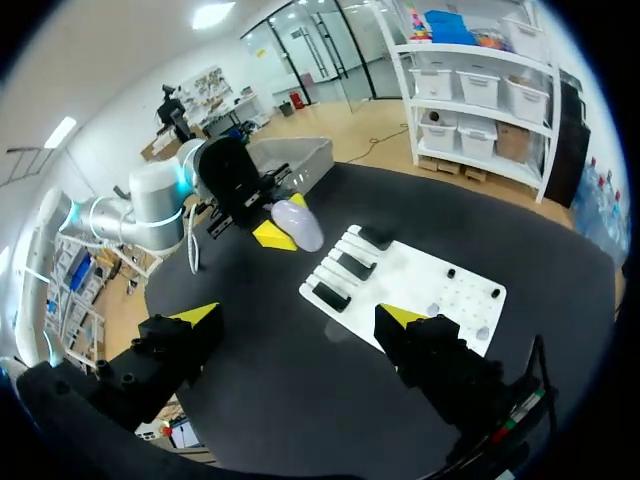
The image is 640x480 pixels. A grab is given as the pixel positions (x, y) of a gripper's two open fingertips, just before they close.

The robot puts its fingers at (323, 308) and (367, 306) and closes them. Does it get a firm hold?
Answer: No

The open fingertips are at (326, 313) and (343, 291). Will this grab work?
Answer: Yes

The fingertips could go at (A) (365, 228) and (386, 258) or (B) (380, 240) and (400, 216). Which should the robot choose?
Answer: A

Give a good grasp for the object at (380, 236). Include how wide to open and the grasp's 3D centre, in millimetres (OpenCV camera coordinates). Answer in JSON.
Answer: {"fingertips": [[356, 252], [394, 233]], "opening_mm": 72, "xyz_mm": [112, 16, 333]}

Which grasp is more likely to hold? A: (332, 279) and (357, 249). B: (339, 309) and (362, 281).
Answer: A

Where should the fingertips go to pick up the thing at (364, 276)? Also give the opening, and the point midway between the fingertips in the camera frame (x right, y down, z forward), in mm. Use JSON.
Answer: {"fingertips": [[350, 281], [365, 260]], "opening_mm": 42, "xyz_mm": [78, 58, 314]}

